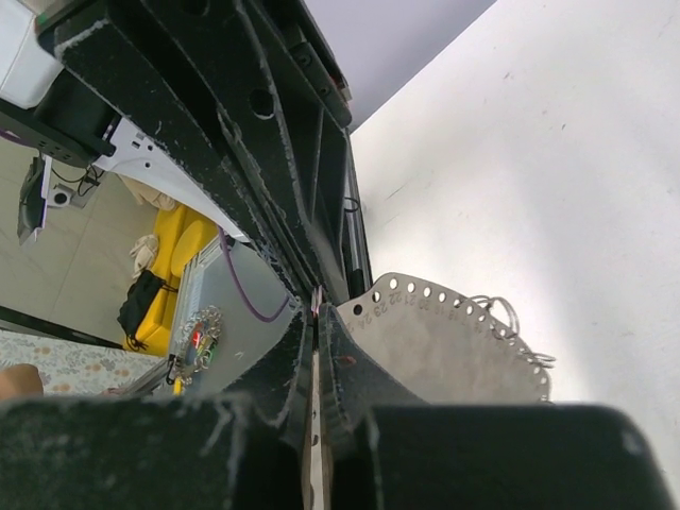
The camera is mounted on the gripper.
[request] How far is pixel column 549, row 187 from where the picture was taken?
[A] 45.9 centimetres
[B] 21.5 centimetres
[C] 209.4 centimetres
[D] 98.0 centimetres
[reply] A
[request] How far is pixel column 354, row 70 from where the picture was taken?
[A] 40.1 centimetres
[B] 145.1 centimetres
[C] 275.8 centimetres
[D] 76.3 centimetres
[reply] D
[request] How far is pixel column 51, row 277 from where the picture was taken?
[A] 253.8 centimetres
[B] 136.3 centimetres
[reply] A
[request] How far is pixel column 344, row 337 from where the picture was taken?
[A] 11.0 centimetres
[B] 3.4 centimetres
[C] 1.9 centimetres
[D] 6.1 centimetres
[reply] A
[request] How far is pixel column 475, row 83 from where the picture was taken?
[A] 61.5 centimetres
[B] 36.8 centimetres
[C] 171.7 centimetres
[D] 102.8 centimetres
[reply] A
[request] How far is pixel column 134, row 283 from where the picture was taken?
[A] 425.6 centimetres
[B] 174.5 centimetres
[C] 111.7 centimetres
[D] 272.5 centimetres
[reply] D
